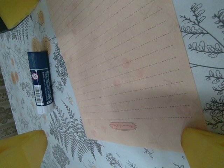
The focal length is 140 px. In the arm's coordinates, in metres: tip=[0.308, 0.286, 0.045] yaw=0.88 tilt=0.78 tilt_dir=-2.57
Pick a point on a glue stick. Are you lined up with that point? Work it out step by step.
Glue stick: pixel (40, 82)
Going straight down, the gripper lands at: (139, 119)
Gap right in the picture ≈ -0.157 m
Gap up in the picture ≈ 0.014 m
Picture right, in the arm's axes = (cos(yaw), sin(yaw)) = (cos(0.88), sin(0.88)) = (0.637, 0.771)
Picture up, in the arm's axes = (-sin(yaw), cos(yaw)) = (-0.771, 0.637)
Move = gap right × picture right + gap up × picture up = -0.157 × (0.637, 0.771) + 0.014 × (-0.771, 0.637) = (-0.111, -0.112) m
Goal = tip + move = (0.308, 0.286) + (-0.111, -0.112) = (0.197, 0.174) m
Distance to move = √((-0.111)² + (-0.112)²) = 0.158 m
Lined up (within 0.02 m)? 0.158 ≥ 0.02, so no
